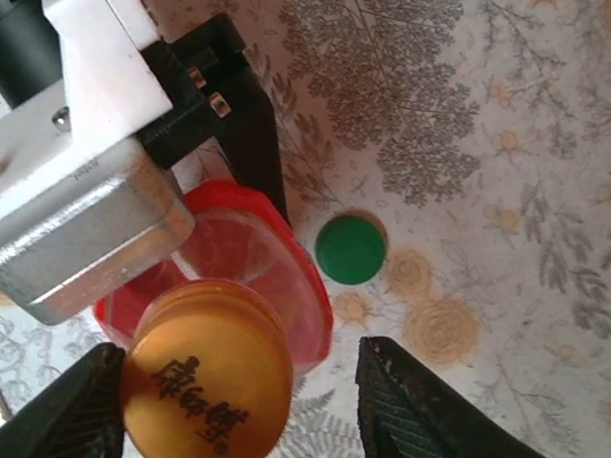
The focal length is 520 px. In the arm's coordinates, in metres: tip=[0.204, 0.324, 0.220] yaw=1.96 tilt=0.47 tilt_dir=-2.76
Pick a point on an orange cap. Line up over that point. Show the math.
Orange cap: at (206, 401)
Where the gripper would land: (245, 365)
Error right in the picture ≈ -0.007 m
Error up in the picture ≈ -0.004 m
Picture right, in the arm's axes = (cos(yaw), sin(yaw)) = (cos(1.96), sin(1.96)) = (-0.379, 0.925)
Picture up, in the arm's axes = (-sin(yaw), cos(yaw)) = (-0.925, -0.379)
Move = error right * picture right + error up * picture up = -0.007 * (-0.379, 0.925) + (-0.004) * (-0.925, -0.379) = (0.006, -0.005) m
New position = tip + move = (0.204, 0.324) + (0.006, -0.005) = (0.210, 0.319) m
Distance to move = sqrt(0.006^2 + (-0.005)^2) = 0.008 m
Lined up to begin with (within 0.02 m)? 0.008 < 0.02, so yes
